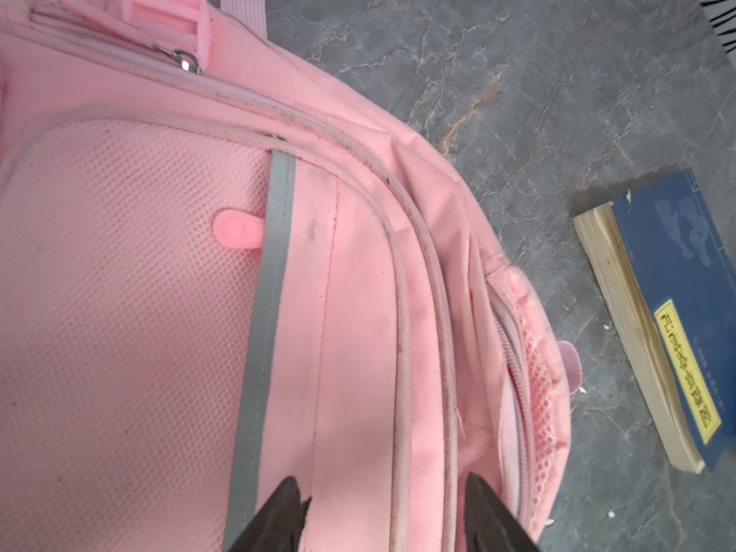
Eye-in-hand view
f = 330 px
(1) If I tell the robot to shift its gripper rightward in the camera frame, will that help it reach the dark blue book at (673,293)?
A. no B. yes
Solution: B.
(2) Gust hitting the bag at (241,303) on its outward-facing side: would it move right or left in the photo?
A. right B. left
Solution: A.
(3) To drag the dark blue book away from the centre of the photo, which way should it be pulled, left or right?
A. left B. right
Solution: B.
